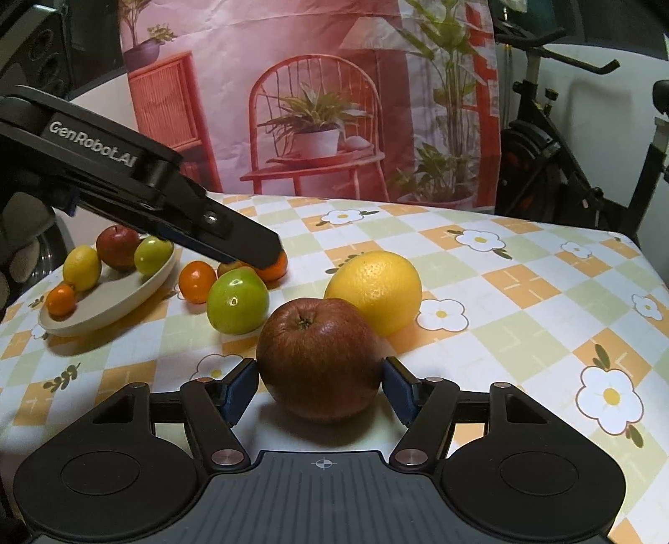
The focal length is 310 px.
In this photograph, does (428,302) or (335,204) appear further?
(335,204)

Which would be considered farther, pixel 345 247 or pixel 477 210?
pixel 477 210

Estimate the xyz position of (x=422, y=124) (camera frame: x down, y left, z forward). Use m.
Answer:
(-0.568, -0.344, 0.905)

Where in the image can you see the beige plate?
(121, 299)

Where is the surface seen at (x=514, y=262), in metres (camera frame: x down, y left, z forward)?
(-0.030, -0.189, 0.262)

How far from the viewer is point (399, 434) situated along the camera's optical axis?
0.479 feet

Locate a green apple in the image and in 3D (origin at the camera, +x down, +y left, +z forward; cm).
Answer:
[237, 301], at (0.6, 5.6, 20.7)

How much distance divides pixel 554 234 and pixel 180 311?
1.414ft

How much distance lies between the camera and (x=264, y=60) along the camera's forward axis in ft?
2.33

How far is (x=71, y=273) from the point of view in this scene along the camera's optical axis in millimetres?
297

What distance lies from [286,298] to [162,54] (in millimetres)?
886

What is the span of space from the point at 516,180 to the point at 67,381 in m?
1.42

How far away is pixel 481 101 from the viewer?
87.3cm

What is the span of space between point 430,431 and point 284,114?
0.95m

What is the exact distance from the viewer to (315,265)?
1.002 ft

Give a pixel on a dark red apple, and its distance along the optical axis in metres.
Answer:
(320, 360), 0.119 metres

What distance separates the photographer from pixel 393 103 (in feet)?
2.80

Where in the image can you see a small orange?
[62, 300]

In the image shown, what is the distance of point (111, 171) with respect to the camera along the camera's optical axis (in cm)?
7.6

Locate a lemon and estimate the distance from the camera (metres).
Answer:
[82, 268], 0.306 metres

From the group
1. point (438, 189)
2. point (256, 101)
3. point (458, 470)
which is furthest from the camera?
point (438, 189)

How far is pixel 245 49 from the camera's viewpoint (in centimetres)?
67.7
